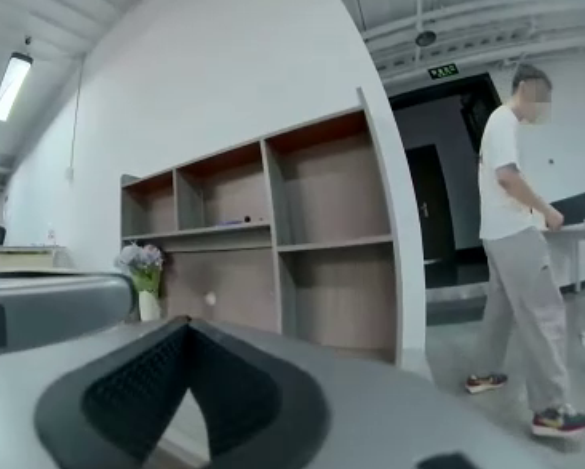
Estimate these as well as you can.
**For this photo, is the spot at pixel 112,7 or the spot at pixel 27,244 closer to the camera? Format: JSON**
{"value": "spot at pixel 112,7"}

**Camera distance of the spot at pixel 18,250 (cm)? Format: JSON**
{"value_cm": 70.7}

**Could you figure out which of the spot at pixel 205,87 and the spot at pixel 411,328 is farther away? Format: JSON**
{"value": "spot at pixel 205,87"}

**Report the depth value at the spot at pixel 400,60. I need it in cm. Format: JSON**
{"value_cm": 251.0}

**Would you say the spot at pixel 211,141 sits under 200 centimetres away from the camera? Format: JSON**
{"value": true}

